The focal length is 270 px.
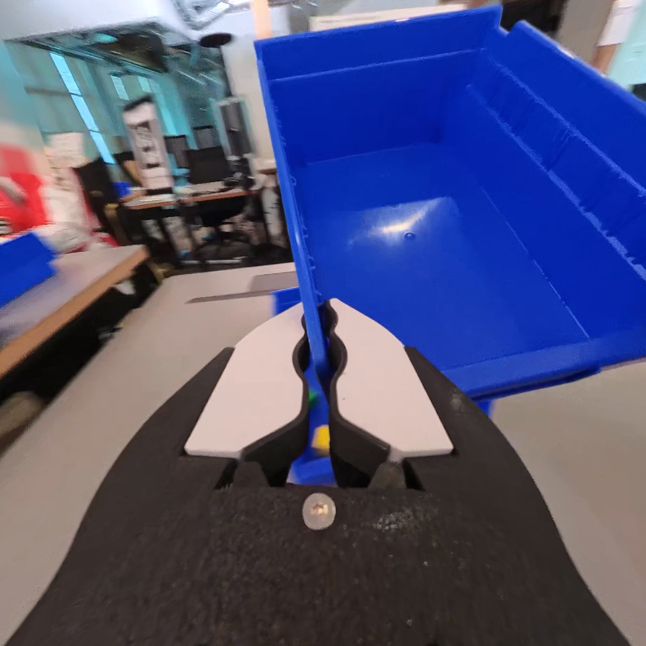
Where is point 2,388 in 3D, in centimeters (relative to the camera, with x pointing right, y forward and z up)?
(-51.4, 43.4, -10.4)

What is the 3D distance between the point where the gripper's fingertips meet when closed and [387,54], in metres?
0.25

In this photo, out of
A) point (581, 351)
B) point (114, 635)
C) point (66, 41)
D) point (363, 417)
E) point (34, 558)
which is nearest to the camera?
point (114, 635)

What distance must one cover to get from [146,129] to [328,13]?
533.1 centimetres

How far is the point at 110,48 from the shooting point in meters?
4.52

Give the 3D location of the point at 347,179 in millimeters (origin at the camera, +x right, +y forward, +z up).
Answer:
(26, 285, 151)

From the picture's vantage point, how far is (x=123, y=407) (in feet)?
1.40

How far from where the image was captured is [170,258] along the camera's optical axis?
2.73 m

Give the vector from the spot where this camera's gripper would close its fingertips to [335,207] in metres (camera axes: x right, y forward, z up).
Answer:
(0.014, 0.124, 0.105)

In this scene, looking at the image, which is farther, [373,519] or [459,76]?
[459,76]

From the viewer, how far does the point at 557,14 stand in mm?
4770

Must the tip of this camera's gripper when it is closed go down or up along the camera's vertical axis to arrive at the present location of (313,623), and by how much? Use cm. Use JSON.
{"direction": "down", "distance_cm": 5.1}

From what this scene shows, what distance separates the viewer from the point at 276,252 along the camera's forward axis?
269.0 centimetres

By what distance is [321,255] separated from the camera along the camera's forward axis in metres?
0.24

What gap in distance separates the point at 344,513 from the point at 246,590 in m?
0.02

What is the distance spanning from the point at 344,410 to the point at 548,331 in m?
0.21

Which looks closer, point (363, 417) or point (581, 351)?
point (363, 417)

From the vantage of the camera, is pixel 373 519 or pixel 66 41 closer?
pixel 373 519

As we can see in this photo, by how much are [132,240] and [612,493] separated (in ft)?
5.42

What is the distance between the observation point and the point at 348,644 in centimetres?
3.6

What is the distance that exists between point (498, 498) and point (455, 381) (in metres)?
0.08

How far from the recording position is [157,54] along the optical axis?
4651 mm

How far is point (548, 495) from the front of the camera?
276mm

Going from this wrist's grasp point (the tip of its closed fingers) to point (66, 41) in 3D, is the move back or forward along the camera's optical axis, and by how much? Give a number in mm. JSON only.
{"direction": "forward", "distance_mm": 4069}

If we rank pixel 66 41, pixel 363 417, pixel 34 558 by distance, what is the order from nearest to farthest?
pixel 363 417 < pixel 34 558 < pixel 66 41

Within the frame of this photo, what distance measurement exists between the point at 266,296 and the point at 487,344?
537 millimetres

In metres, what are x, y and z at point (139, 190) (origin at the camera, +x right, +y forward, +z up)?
(-1.722, 2.547, 1.241)
